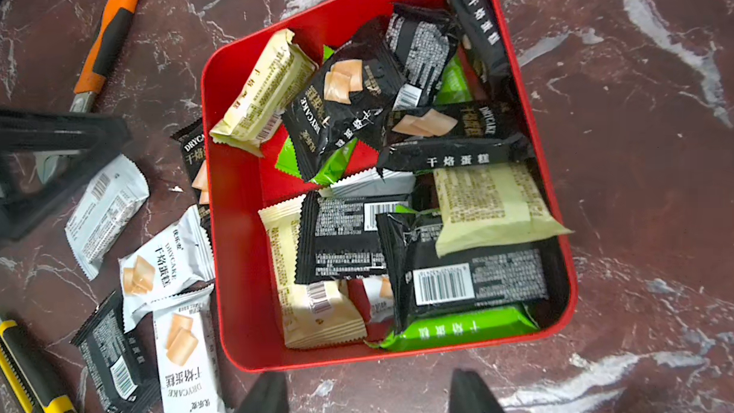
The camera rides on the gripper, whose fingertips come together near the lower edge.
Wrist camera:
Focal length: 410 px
1. I'm aiming for the white packet @ (116, 193): left or right from here?
left
2. Forward distance along the tool axis, fingertips to the white packet @ (116, 193)? In cm, please.
~22.1 cm
3. What's the sideways correction so the jaws line up with the black packet @ (124, 374)? In cm, please.
17.9 cm to the left
4. Which direction, left or right, aligns the end effector with the storage box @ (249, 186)?
left
5. Would you need to slide right to line up with the cream packet @ (285, 67)? (yes/no)
no
